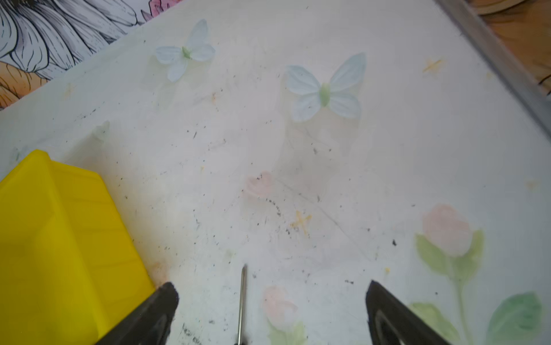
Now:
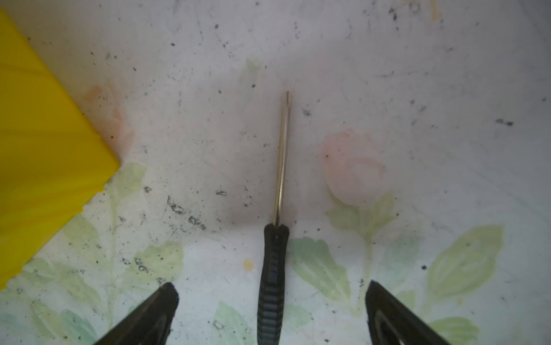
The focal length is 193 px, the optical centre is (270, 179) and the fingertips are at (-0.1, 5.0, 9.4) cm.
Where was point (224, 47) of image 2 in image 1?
[217, 244]
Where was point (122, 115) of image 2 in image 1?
[167, 276]
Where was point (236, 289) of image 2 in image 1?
out of view
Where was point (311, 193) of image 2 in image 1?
[259, 322]
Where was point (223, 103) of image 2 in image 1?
[215, 271]
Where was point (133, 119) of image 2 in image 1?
[172, 278]
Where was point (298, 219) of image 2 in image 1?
[253, 340]
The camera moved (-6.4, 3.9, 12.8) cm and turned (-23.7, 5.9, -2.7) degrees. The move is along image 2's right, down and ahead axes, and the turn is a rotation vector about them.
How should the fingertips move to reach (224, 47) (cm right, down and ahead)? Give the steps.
Same point in image 1: (217, 244)
Lens distortion: small, but non-square pixels can throw off triangulation
Estimated depth ≈ 10.5 cm
Right of the camera ≈ -2.5 cm
Down from the camera ≈ -6.7 cm
Offset = (right, down, depth) − fingertips = (-2.5, -6.7, 10.5) − (-0.1, 5.0, 9.4) = (-2.4, -11.7, 1.1) cm
Would the fingertips close on that exact spot? no
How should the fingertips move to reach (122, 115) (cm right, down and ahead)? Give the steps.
Same point in image 1: (167, 276)
Lens distortion: small, but non-square pixels can throw off triangulation
Estimated depth ≈ 11.7 cm
Right of the camera ≈ -9.0 cm
Down from the camera ≈ -3.6 cm
Offset = (right, down, depth) − fingertips = (-9.0, -3.6, 11.7) − (-0.1, 5.0, 9.4) = (-8.9, -8.6, 2.3) cm
Would the fingertips close on that exact spot? no
